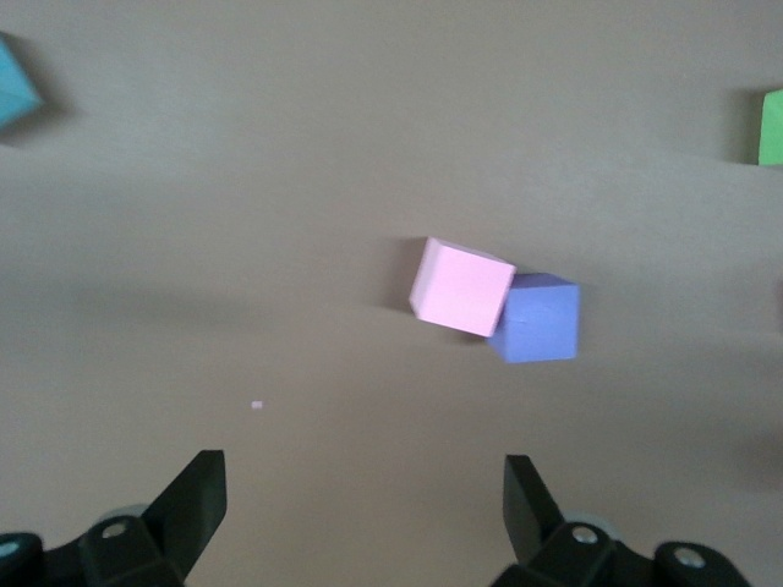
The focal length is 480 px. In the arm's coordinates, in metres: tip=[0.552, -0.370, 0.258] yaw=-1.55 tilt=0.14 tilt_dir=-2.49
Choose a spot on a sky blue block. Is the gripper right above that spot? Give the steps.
Sky blue block: at (20, 98)
Where the gripper would land: (360, 312)
Gap right in the image ≈ -0.243 m
Gap up in the image ≈ 0.175 m
Image right, in the arm's axes = (cos(yaw), sin(yaw)) = (cos(-1.55), sin(-1.55)) = (0.021, -1.000)
Image up, in the arm's axes = (-sin(yaw), cos(yaw)) = (1.000, 0.021)
Move = gap right * image right + gap up * image up = -0.243 * (0.021, -1.000) + 0.175 * (1.000, 0.021) = (0.170, 0.247) m
New position = tip + move = (0.552, -0.370) + (0.170, 0.247) = (0.722, -0.123) m
Length of the move = sqrt(0.170^2 + 0.247^2) = 0.300 m
Lined up (within 0.02 m)? 0.300 >= 0.02, so no
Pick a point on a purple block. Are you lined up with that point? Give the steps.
Purple block: at (540, 321)
Where the gripper would land: (360, 312)
Gap right in the image ≈ 0.141 m
Gap up in the image ≈ 0.001 m
Image right, in the arm's axes = (cos(yaw), sin(yaw)) = (cos(-1.55), sin(-1.55)) = (0.021, -1.000)
Image up, in the arm's axes = (-sin(yaw), cos(yaw)) = (1.000, 0.021)
Move = gap right * image right + gap up * image up = 0.141 * (0.021, -1.000) + 0.001 * (1.000, 0.021) = (0.004, -0.141) m
New position = tip + move = (0.552, -0.370) + (0.004, -0.141) = (0.556, -0.511) m
Length of the move = sqrt(0.004^2 + (-0.141)^2) = 0.141 m
Lined up (within 0.02 m)? 0.141 >= 0.02, so no
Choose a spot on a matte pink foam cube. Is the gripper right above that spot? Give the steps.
Matte pink foam cube: at (460, 286)
Where the gripper would land: (360, 312)
Gap right in the image ≈ 0.078 m
Gap up in the image ≈ 0.030 m
Image right, in the arm's axes = (cos(yaw), sin(yaw)) = (cos(-1.55), sin(-1.55)) = (0.021, -1.000)
Image up, in the arm's axes = (-sin(yaw), cos(yaw)) = (1.000, 0.021)
Move = gap right * image right + gap up * image up = 0.078 * (0.021, -1.000) + 0.030 * (1.000, 0.021) = (0.032, -0.077) m
New position = tip + move = (0.552, -0.370) + (0.032, -0.077) = (0.584, -0.447) m
Length of the move = sqrt(0.032^2 + (-0.077)^2) = 0.083 m
Lined up (within 0.02 m)? 0.083 >= 0.02, so no
